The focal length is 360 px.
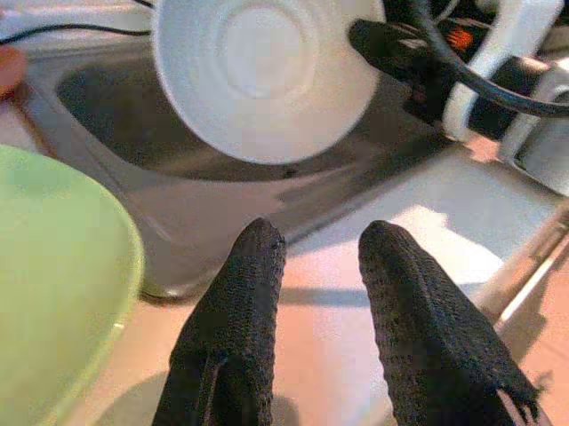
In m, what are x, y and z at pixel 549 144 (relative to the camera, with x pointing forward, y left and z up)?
(0.184, -0.136, 0.037)

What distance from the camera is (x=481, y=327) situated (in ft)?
0.20

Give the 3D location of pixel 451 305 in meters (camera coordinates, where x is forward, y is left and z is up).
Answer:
(0.065, -0.030, -0.017)

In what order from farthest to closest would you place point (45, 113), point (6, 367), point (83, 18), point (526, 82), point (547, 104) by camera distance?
1. point (83, 18)
2. point (45, 113)
3. point (526, 82)
4. point (547, 104)
5. point (6, 367)

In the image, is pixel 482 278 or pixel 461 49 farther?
pixel 461 49

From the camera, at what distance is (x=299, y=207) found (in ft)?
0.61

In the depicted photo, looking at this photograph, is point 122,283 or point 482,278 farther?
point 482,278

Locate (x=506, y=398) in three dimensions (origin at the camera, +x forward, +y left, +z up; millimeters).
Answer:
(52, -32, -27)

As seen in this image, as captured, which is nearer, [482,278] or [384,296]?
[384,296]

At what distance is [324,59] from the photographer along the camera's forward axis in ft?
0.84

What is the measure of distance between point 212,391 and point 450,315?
0.04 meters

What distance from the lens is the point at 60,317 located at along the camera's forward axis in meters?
0.12

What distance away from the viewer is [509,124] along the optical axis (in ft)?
0.64

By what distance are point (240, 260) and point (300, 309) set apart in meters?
0.07

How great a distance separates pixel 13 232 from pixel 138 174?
0.228ft

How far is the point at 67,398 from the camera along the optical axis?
9.9cm

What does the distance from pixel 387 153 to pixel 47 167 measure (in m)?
0.20

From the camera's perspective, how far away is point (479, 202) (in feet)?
0.68

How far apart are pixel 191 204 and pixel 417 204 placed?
0.404ft

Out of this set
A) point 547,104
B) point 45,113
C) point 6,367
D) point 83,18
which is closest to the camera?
point 6,367

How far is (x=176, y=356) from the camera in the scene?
61 millimetres

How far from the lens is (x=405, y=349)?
67 mm

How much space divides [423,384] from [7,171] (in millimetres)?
212
